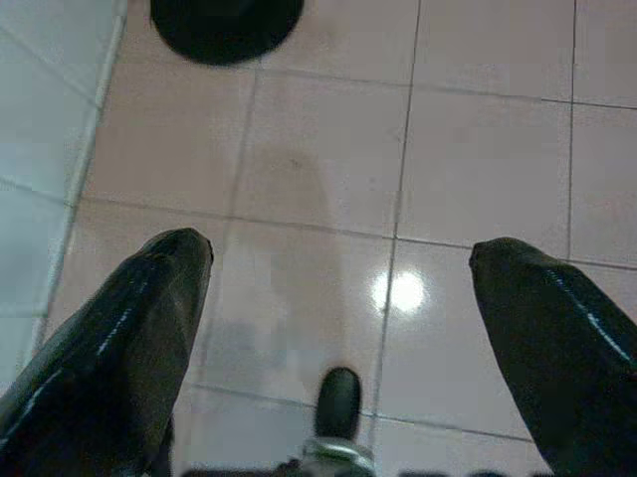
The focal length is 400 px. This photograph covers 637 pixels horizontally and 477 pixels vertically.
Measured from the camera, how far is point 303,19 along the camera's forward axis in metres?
0.788

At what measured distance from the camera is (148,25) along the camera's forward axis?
80.6cm

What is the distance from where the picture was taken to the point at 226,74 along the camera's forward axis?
0.780m

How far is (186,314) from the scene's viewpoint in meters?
0.083

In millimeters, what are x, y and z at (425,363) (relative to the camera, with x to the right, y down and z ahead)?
(170, 204, 638)

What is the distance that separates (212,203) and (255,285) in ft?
0.549

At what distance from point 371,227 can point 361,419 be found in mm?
309

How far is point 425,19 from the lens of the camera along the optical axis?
0.768 meters

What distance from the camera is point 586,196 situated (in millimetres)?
684

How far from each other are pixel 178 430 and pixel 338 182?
48.8cm

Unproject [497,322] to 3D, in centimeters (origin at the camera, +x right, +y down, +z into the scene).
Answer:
(4.0, 2.0, 8.9)

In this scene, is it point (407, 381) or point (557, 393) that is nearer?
point (557, 393)

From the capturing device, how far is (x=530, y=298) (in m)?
0.076

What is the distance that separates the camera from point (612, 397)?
6.0cm

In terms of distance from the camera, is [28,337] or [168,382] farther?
[28,337]

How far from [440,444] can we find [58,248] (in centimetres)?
71.4

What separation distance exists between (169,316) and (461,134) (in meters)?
0.728

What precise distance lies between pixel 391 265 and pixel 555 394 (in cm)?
61.3

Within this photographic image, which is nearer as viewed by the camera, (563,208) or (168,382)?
(168,382)

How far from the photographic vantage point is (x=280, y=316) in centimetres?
67.1

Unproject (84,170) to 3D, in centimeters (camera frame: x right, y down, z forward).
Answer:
(-42.8, -11.7, 74.1)
